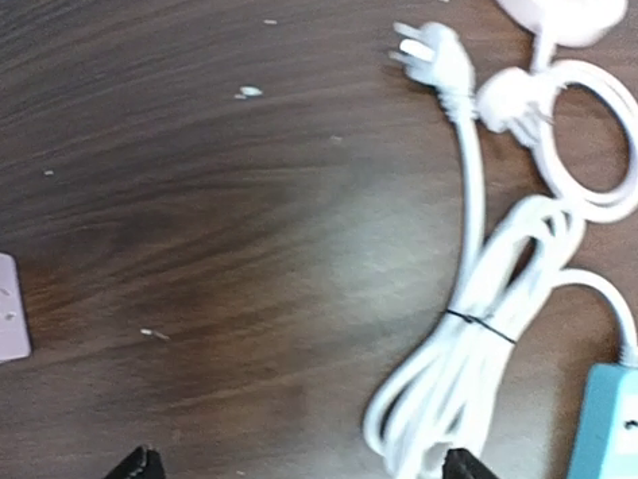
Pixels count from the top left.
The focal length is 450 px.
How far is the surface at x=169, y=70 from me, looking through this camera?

Approx. 242mm

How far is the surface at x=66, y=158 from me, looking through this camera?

Approx. 233mm

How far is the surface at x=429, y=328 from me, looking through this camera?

Approx. 233mm

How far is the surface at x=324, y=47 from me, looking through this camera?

Approx. 248mm

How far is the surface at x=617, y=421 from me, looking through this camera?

Approx. 202mm

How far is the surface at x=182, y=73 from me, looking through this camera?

Approx. 242mm

